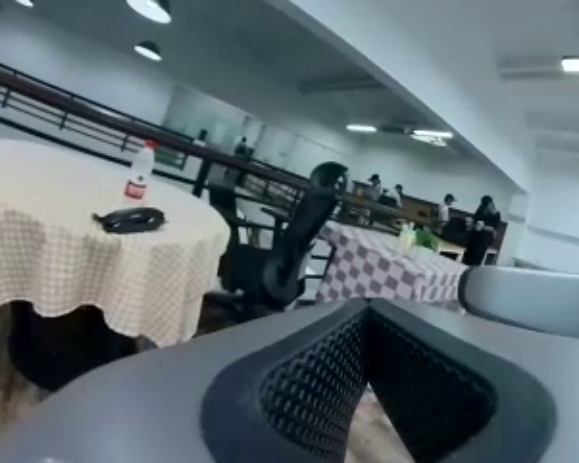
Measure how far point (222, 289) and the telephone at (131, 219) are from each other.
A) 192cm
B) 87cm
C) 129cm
B) 87cm
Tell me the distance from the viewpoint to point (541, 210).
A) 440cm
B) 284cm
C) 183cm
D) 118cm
A) 440cm
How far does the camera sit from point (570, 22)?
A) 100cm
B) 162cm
B) 162cm
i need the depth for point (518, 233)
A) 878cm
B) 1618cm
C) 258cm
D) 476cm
D) 476cm
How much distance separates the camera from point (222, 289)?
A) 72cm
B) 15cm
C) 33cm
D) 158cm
D) 158cm
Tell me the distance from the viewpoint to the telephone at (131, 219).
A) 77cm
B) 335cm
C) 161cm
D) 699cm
A) 77cm
